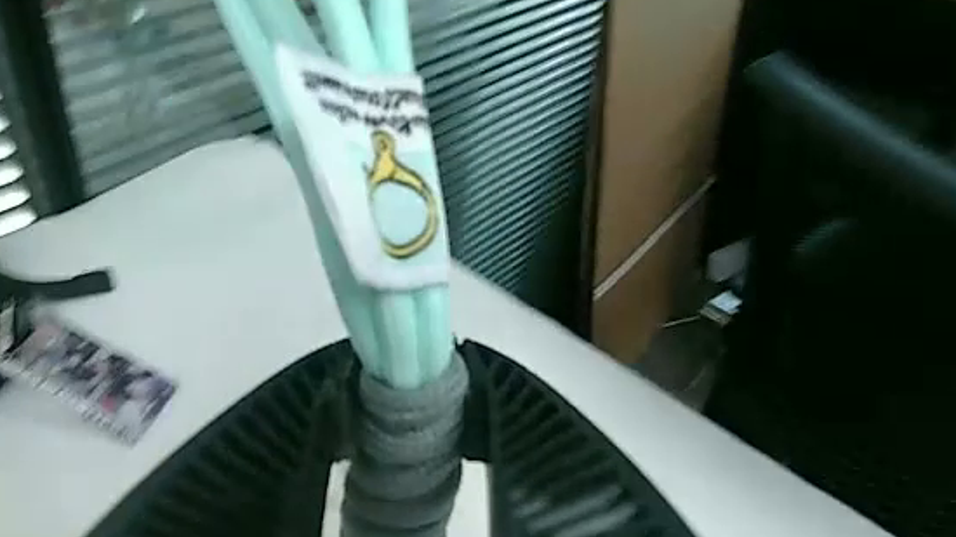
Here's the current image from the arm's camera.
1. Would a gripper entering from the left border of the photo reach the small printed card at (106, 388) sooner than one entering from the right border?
Yes.
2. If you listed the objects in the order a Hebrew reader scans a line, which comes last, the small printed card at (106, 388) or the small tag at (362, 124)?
The small printed card.
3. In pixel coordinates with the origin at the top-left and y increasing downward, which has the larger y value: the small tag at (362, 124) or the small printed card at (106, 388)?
The small printed card.
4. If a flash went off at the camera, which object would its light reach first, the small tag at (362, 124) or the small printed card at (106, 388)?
The small tag.
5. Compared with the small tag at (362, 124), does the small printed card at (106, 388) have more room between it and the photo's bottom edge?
No.
